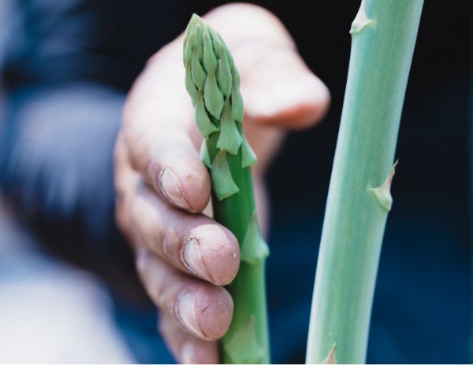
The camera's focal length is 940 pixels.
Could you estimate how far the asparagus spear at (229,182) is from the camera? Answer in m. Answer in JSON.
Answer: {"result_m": 0.307}
